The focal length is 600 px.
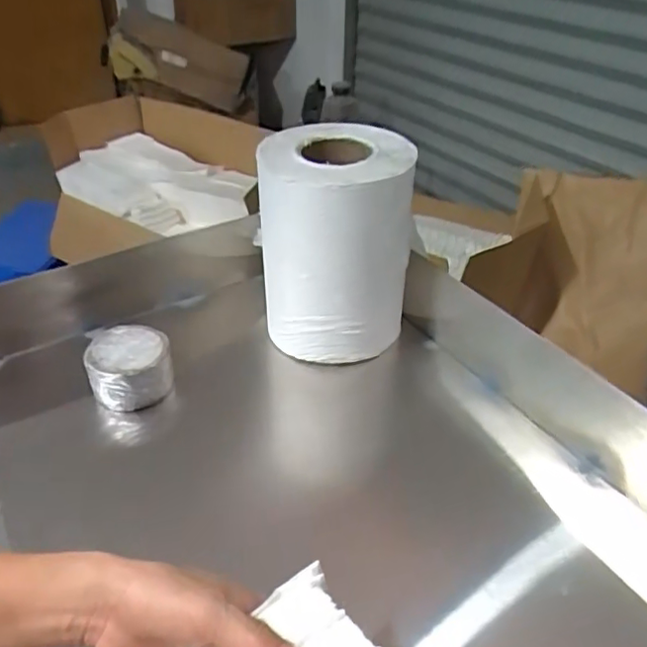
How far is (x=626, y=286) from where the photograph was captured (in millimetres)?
1632

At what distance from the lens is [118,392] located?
62.0 centimetres

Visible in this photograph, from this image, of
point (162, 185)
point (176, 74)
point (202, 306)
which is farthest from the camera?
point (176, 74)

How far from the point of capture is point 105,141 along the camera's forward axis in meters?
2.101

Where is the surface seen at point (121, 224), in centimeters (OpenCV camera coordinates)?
(-65.3, -32.1, 192.8)

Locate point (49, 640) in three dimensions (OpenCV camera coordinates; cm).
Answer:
(-15.4, 17.8, 33.6)

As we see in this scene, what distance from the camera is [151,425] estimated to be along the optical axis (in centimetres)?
65.7

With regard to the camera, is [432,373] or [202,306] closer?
[432,373]

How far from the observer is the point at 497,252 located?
1.321 meters

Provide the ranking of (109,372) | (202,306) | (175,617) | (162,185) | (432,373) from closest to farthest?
1. (175,617)
2. (109,372)
3. (432,373)
4. (202,306)
5. (162,185)

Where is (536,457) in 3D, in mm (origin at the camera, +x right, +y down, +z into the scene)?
(220, 138, 616)

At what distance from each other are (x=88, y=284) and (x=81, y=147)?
158.1 cm

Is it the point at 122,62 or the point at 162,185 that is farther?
the point at 122,62

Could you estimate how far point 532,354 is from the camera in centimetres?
61.8

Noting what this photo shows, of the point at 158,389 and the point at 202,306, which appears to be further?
the point at 202,306

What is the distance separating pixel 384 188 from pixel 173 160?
5.242 feet

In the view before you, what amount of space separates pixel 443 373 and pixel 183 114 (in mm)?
1491

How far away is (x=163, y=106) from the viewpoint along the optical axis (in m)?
1.950

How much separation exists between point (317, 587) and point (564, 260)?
1.428 meters

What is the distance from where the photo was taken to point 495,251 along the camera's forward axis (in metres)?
1.313

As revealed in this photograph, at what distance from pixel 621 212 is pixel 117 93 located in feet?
6.034

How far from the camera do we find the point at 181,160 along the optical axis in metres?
2.019

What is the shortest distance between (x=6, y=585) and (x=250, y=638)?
0.140m
